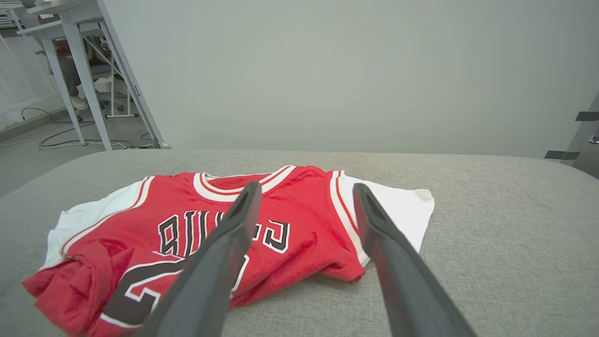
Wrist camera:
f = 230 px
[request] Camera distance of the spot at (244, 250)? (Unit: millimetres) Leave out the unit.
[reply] 84
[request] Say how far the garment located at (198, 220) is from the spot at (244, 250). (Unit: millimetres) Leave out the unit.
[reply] 189
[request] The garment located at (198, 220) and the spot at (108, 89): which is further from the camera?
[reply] spot at (108, 89)
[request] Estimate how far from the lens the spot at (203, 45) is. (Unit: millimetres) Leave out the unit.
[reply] 607
